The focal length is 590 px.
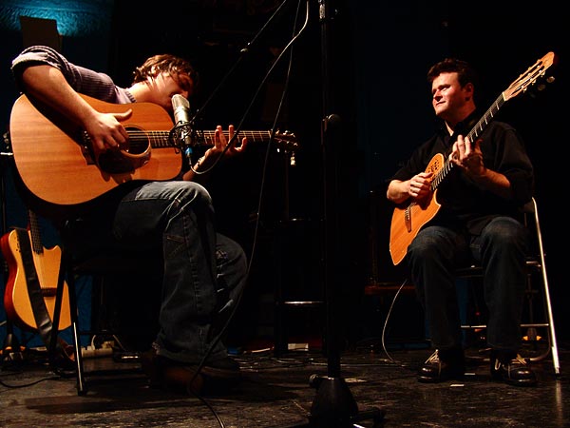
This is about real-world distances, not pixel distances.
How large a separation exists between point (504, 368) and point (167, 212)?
50.9 inches

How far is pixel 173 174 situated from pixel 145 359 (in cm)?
66

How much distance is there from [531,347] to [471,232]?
1.58 m

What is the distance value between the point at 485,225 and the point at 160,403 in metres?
1.42

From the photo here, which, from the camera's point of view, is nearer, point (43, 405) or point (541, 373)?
point (43, 405)

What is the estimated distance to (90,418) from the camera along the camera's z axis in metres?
1.56

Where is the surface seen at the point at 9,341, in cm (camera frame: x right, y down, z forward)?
(-151, 70, 320)

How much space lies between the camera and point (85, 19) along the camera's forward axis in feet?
15.0

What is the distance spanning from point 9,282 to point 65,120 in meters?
1.74

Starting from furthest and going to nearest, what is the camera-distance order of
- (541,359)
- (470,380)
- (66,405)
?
(541,359), (470,380), (66,405)

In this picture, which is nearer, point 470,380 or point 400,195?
point 470,380

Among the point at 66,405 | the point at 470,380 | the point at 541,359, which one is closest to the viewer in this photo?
the point at 66,405

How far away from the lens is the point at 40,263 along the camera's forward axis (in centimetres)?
349

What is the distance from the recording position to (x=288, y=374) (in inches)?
98.5

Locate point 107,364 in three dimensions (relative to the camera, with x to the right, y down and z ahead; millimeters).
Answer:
(-955, 812, 3158)

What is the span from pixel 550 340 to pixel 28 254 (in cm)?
236

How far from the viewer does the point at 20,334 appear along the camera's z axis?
4.07 meters

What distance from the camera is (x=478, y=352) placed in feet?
11.4

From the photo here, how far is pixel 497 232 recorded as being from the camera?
2.20 meters

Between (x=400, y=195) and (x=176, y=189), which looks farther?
(x=400, y=195)

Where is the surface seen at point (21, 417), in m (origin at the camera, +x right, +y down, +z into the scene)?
(-0.73, 0.56, 1.61)

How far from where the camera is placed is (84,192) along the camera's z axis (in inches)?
75.5

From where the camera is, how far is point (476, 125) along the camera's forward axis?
7.79ft
